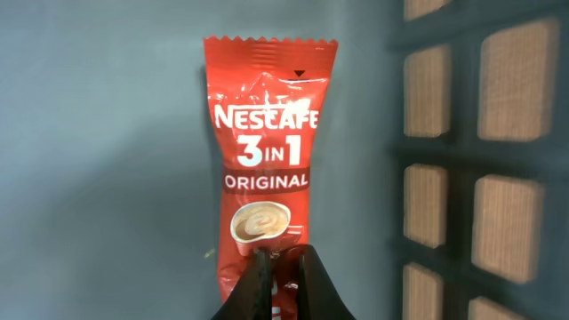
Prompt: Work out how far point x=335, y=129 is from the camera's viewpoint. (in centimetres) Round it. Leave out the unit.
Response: 11

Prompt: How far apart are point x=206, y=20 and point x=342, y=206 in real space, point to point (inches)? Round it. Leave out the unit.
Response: 3

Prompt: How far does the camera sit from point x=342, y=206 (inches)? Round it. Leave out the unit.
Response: 4

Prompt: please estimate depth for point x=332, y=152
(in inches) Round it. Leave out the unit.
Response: 4

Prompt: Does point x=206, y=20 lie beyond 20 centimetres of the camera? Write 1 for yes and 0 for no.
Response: 0

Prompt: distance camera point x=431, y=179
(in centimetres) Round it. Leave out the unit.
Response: 9

